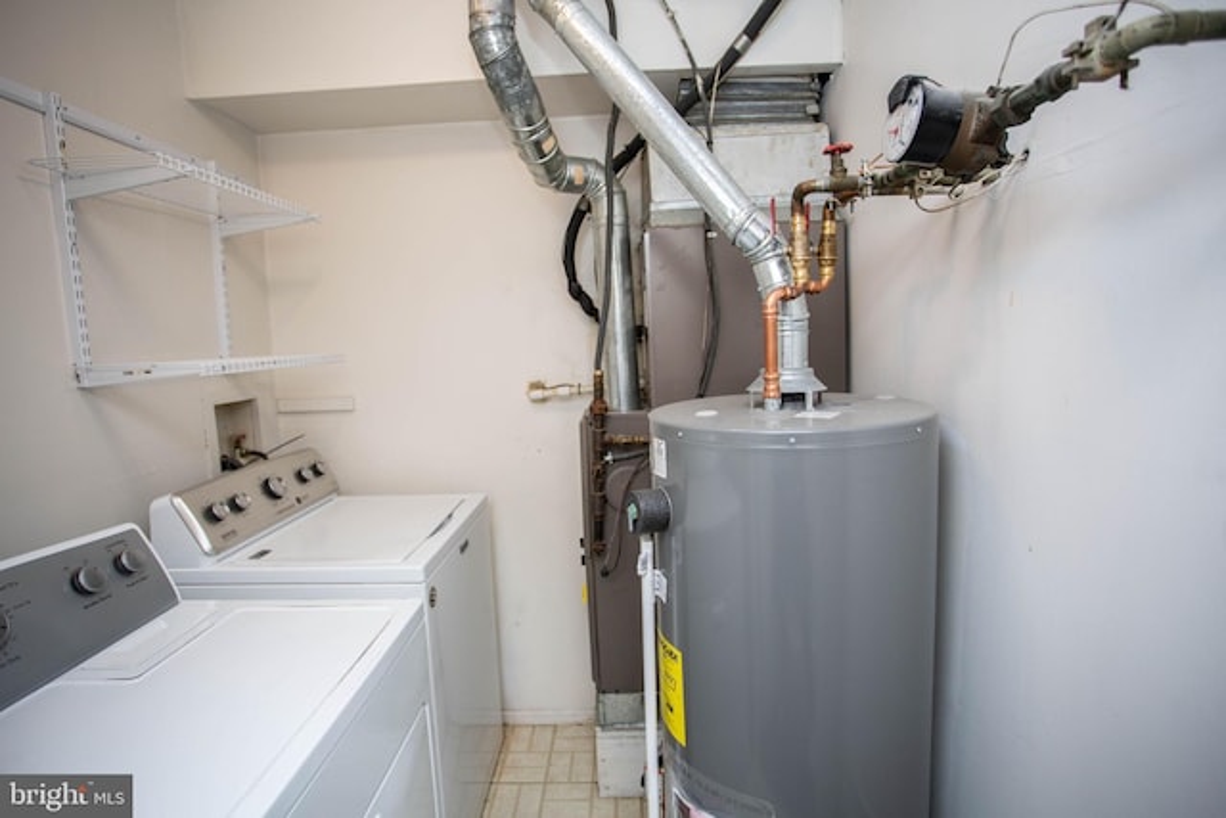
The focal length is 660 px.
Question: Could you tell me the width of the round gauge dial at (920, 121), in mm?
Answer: 121 millimeters

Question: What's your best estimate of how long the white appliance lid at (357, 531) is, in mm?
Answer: 584 millimeters

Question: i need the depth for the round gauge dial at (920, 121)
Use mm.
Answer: 941 millimeters

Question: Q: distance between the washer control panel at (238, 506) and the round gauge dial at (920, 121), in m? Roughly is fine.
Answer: 1.61 meters

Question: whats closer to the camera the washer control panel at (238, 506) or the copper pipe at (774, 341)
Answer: the copper pipe

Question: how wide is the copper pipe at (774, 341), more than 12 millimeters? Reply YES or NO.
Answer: YES

